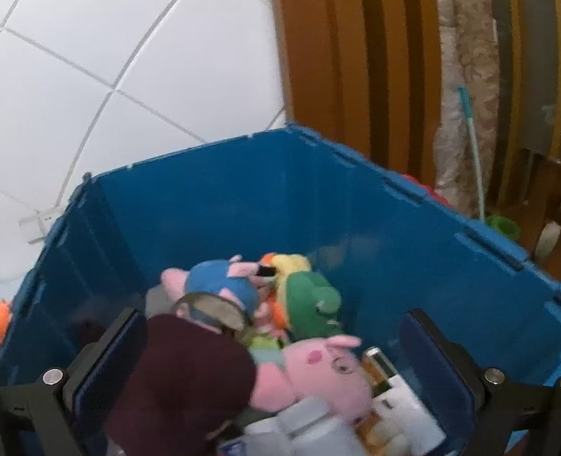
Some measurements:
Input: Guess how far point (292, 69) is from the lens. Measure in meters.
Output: Around 0.662 meters
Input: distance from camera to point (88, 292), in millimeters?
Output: Around 322 millimeters
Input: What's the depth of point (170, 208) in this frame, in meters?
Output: Around 0.556 meters
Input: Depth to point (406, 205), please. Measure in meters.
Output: Around 0.289 meters
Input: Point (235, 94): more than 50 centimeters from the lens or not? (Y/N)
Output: Y
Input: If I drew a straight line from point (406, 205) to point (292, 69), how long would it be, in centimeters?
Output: Around 52.5 centimeters
